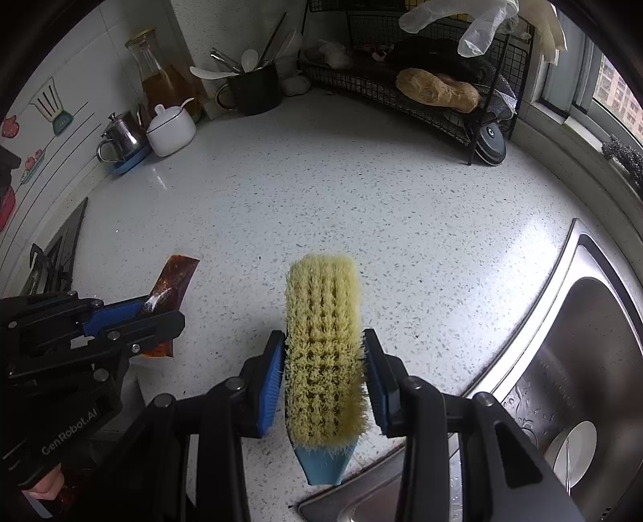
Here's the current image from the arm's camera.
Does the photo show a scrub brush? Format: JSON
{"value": true}

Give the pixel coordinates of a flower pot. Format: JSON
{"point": null}

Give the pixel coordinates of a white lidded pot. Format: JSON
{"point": [171, 129]}

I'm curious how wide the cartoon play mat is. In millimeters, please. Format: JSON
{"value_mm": null}

